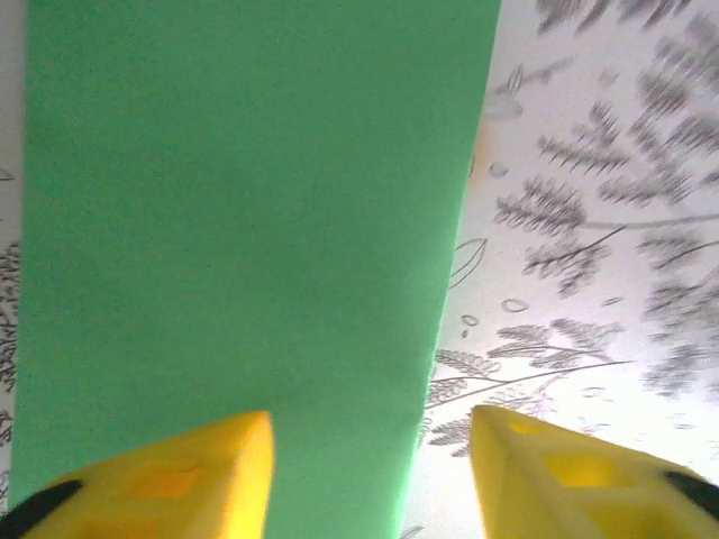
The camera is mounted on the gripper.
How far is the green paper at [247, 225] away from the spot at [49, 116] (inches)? Straight line: 2.0 in.
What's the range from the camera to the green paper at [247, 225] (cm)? It's roughly 10.8 cm from the lens.
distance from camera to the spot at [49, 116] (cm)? I'd estimate 9.9 cm.
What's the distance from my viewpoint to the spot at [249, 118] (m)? It's about 0.104 m away.
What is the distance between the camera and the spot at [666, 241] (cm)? It's 12.3 cm away.
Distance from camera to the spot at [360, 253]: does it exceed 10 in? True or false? False
